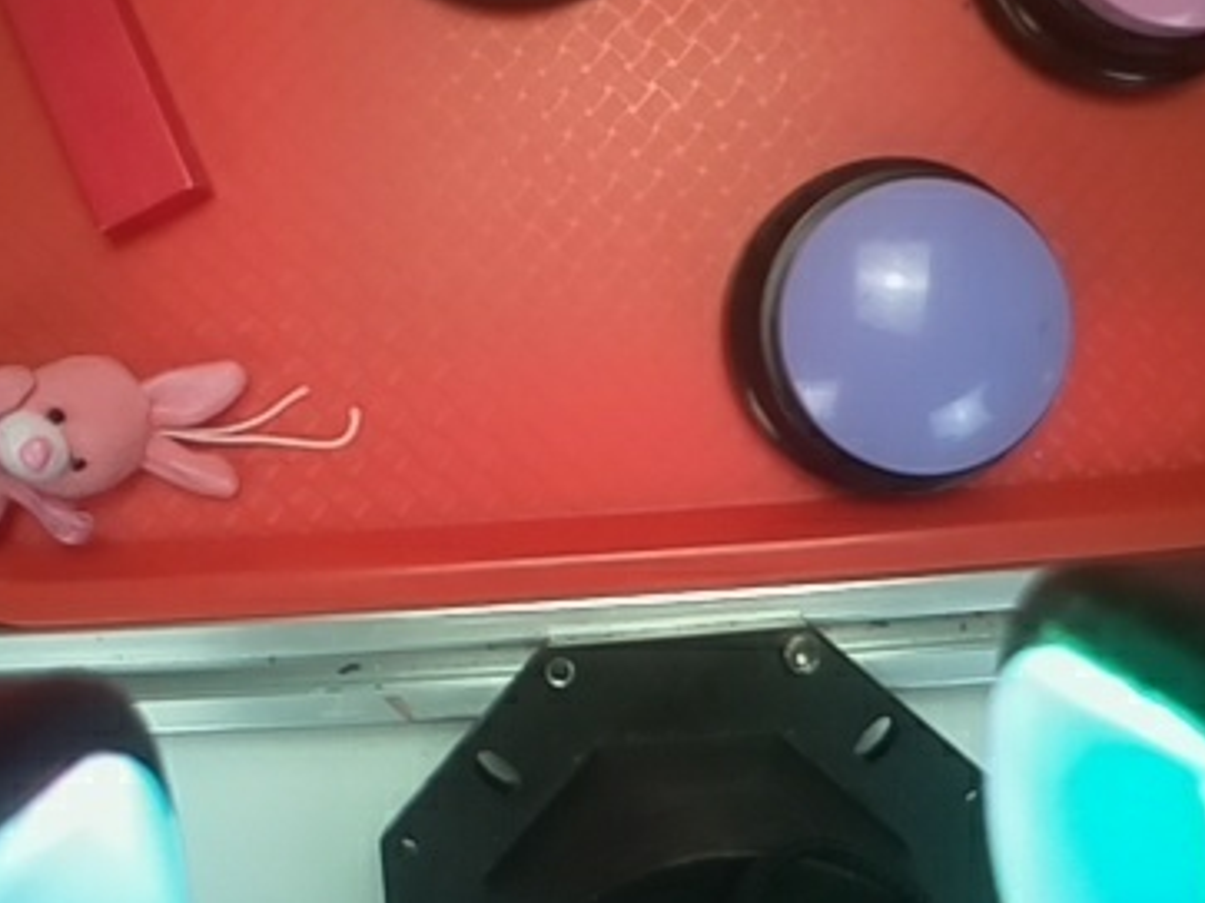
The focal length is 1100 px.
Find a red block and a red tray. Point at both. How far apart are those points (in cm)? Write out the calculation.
Red block: pixel (87, 64), depth ≈ 27.9 cm
Red tray: pixel (589, 532), depth ≈ 28.2 cm
Offset across the image ≈ 17.7 cm
Depth offset = 28.2 − 27.9 = 0.3 cm
Straight-line distance = √(offset across the image² + depth offset²) = √(17.7² + 0.3²) = 17.7 cm
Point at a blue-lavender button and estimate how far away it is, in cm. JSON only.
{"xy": [911, 327], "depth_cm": 25.5}
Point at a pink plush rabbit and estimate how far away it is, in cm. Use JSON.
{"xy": [41, 439], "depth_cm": 25.5}
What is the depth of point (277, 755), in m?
0.282
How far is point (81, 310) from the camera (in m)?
0.284
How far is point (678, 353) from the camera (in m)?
0.290
